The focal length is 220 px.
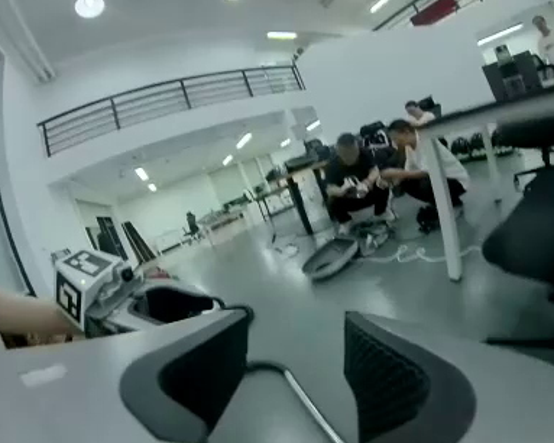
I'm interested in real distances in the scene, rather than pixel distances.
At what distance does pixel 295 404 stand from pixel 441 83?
164.61 inches

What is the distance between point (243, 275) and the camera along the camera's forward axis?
2.10 m

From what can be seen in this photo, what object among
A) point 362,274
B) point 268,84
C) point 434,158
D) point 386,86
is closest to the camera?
point 434,158

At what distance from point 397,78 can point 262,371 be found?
4.37m

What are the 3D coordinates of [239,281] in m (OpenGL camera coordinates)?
(-0.351, -0.557, -1.997)

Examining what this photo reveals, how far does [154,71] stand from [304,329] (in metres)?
5.58

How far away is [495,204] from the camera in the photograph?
47.39 inches

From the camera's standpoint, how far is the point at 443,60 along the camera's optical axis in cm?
230.4

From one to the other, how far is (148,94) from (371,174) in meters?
4.49

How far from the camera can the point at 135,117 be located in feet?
12.17

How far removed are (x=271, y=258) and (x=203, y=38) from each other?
5525 mm

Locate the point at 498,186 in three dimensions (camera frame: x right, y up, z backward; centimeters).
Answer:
(176.2, 26.1, -124.0)

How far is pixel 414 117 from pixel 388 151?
88.6 cm

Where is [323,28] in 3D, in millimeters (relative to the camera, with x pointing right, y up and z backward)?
(1391, 6221, -5457)

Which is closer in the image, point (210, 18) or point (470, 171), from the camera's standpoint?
point (470, 171)

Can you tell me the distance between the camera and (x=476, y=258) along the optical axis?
0.86 meters

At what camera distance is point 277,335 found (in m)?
1.07

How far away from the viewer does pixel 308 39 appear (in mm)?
5808

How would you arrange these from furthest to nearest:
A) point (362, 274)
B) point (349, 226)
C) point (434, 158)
point (349, 226)
point (362, 274)
point (434, 158)

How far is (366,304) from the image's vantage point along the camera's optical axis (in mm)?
1000

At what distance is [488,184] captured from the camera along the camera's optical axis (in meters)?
1.57

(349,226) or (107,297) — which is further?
(349,226)

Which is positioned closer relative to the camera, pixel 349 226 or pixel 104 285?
pixel 104 285
